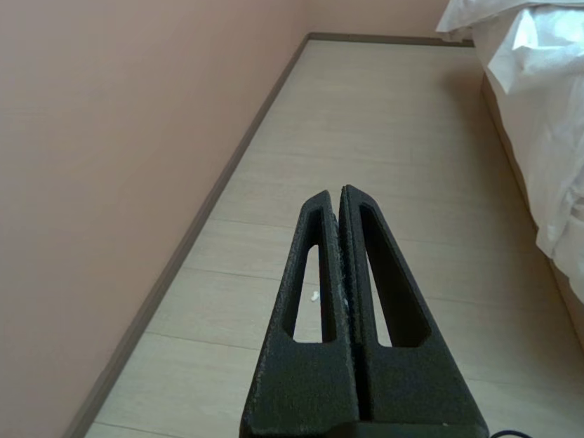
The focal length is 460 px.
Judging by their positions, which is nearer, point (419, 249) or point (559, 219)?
point (559, 219)

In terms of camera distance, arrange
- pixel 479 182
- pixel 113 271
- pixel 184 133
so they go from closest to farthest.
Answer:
pixel 113 271 → pixel 184 133 → pixel 479 182

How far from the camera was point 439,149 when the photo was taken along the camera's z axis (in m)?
1.495

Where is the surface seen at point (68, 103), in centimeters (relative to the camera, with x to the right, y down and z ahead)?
(-31.2, -16.1, 64.2)

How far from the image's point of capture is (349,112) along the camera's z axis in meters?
1.733

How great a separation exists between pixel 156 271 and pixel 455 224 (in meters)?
0.750

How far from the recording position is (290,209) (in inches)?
48.42

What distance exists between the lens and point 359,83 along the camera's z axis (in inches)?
77.39

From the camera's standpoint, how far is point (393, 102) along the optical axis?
181.3cm

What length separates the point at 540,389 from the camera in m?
0.798

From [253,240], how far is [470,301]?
1.697 feet

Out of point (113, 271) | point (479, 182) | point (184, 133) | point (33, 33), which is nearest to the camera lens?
point (33, 33)

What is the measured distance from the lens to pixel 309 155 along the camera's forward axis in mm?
1475

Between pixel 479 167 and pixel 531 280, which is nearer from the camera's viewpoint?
pixel 531 280

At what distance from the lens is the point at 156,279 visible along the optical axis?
0.969 m

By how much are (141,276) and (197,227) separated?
0.262 meters

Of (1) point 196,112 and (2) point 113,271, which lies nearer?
(2) point 113,271

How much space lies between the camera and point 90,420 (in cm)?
75.6

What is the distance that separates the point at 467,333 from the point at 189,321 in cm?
55.9

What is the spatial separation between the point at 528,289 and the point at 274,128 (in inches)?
38.53

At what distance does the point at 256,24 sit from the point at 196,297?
966mm

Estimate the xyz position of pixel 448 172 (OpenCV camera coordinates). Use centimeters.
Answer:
(47.4, -14.0, 138.3)

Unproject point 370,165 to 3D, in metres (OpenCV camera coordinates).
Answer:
(0.247, -0.165, 1.426)
